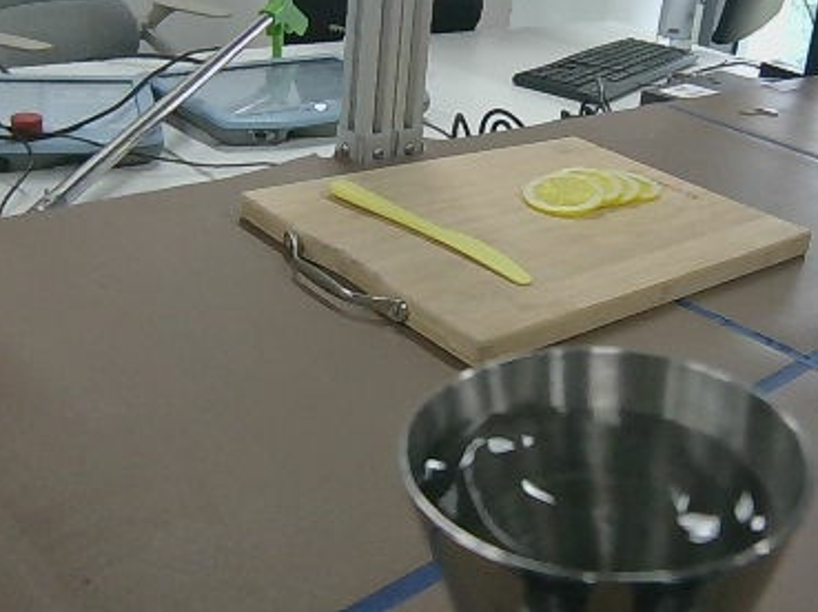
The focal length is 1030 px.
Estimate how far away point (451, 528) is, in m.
0.180
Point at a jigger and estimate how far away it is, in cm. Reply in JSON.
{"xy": [579, 551], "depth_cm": 21.0}
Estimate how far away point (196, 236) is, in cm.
64.7
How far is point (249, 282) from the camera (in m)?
0.599
